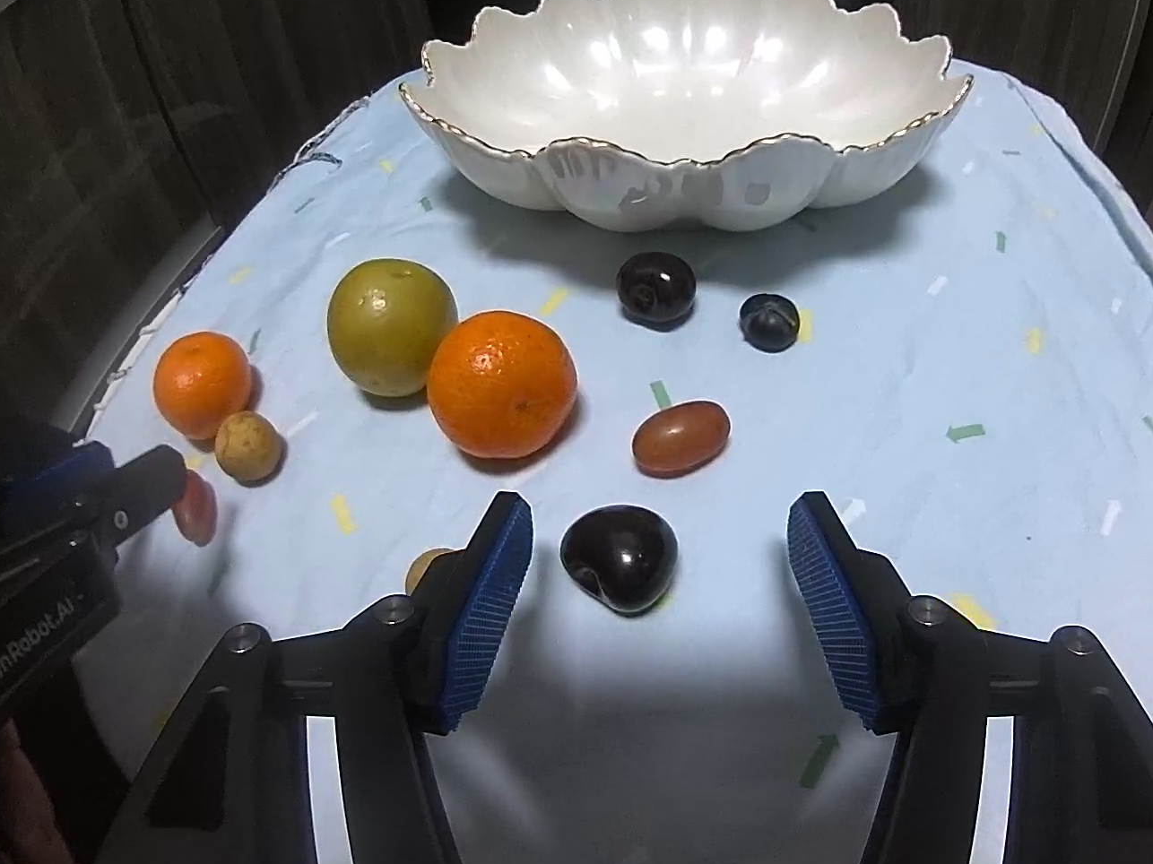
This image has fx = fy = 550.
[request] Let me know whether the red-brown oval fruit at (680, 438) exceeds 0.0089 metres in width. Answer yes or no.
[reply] yes
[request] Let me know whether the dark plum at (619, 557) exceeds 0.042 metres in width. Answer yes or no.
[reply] no
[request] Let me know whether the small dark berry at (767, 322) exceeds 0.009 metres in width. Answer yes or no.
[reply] yes
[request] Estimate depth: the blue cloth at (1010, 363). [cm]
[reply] around 17.3 centimetres
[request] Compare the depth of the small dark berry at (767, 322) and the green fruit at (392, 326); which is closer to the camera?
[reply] the green fruit
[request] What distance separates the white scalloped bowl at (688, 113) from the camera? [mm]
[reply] around 295 millimetres
